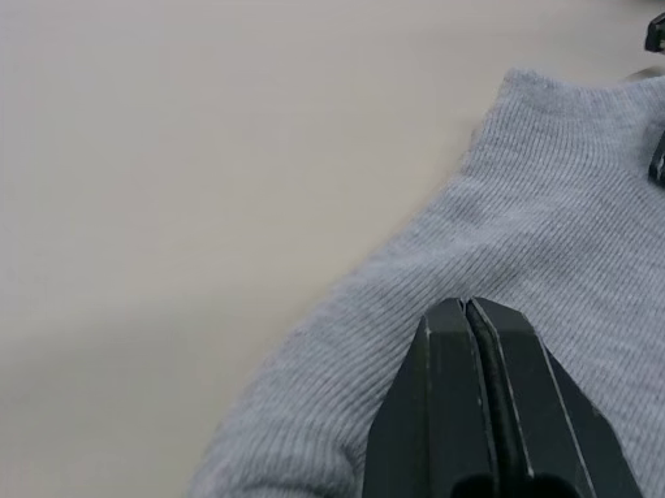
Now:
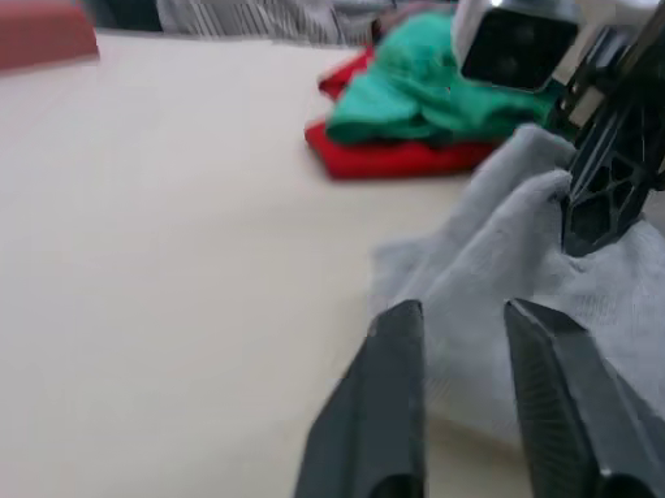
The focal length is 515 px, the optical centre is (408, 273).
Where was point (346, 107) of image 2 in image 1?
out of view
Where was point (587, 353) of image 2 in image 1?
on the gripper
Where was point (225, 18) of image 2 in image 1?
out of view
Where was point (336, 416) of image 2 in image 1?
on the gripper
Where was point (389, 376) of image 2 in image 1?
on the gripper
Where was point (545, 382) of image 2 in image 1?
on the gripper
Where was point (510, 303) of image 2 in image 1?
on the gripper
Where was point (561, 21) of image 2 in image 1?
out of view
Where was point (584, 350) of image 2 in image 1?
on the gripper
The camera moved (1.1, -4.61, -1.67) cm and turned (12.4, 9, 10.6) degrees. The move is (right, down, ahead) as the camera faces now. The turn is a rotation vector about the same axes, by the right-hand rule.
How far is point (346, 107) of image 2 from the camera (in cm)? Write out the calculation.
In image 1: out of view, so can't triangulate
Depth ≈ 33.8 cm
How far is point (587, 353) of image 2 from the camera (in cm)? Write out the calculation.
In image 1: it moves with the camera, so can't triangulate
Depth ≈ 7.1 cm
